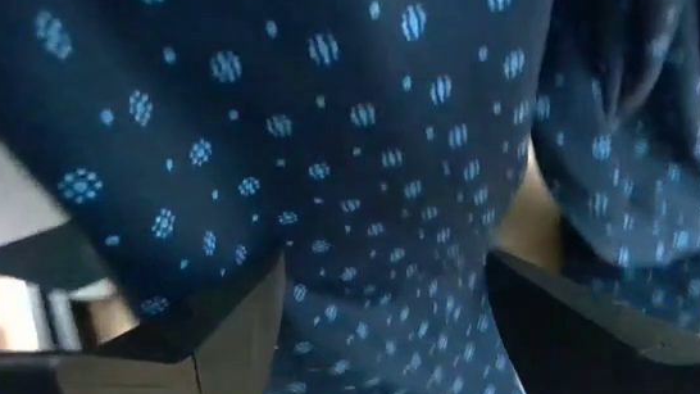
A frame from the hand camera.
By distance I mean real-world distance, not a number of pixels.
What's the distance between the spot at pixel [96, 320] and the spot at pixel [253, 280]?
22.3 cm.
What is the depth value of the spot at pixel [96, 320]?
25.3 cm.
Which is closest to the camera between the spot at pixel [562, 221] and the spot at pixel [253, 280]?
The spot at pixel [253, 280].
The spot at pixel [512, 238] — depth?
29.2 cm.
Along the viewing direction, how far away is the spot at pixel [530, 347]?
8.6 cm.
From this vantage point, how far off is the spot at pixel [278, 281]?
10.0 cm.
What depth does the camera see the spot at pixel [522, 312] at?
8.8 cm.
